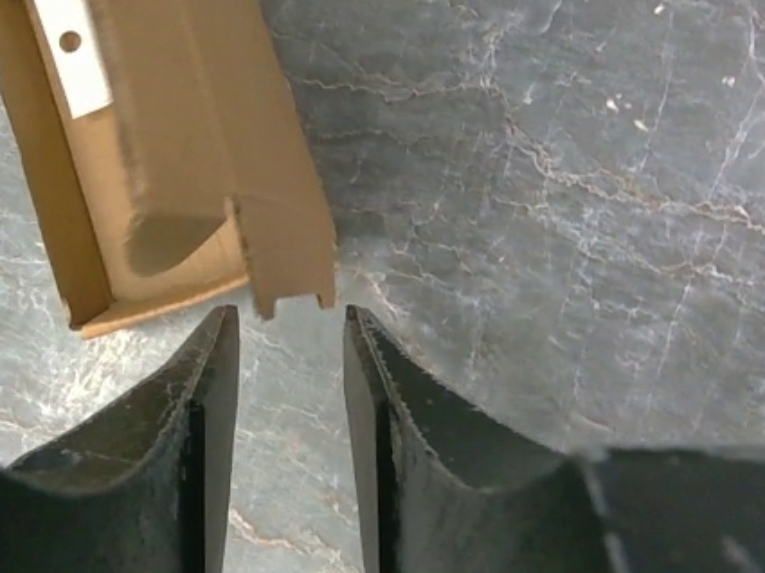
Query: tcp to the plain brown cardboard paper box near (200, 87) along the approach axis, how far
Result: 2.2 cm
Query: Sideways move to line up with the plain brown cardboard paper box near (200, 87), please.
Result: left by 1.5 cm
